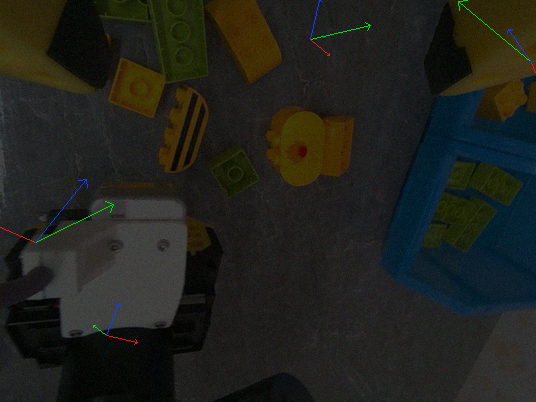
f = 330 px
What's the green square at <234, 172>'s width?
33 mm
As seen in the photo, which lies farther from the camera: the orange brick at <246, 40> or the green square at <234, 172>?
the green square
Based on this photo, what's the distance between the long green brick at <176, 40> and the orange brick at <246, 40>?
52 mm
